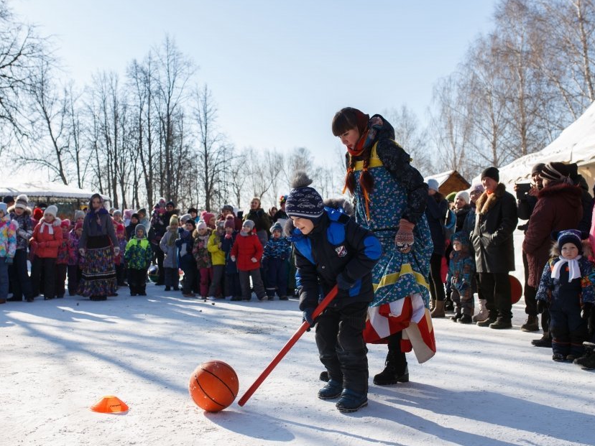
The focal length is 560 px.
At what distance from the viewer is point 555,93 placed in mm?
26378

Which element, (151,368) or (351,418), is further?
(151,368)

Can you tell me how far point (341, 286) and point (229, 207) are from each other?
26.7 ft

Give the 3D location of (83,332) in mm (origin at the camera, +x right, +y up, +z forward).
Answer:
(-2675, -1366, 6938)

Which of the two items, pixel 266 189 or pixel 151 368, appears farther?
pixel 266 189

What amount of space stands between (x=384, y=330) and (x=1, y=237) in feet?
27.4

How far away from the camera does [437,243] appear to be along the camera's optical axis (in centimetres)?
798

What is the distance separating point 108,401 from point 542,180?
4.98 m

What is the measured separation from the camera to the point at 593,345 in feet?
16.3

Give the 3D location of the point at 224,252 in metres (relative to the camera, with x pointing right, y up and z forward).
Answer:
(-1.42, -0.57, 10.80)

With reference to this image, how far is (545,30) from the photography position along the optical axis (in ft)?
82.7

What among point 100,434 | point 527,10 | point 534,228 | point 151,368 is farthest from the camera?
point 527,10

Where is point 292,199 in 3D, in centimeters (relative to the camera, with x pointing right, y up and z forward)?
(-3, 16, 373)

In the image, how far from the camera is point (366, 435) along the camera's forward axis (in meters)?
3.22

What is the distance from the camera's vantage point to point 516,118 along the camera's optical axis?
94.4ft

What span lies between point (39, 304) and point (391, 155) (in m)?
8.18

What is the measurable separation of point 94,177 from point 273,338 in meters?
40.1

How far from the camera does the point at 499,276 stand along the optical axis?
7003 mm

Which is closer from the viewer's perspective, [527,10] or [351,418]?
[351,418]

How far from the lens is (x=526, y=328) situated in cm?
667

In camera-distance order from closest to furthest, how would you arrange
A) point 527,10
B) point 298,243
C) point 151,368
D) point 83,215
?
point 298,243 → point 151,368 → point 83,215 → point 527,10

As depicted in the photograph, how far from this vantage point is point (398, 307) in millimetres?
4079

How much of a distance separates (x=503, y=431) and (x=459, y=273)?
15.1 feet
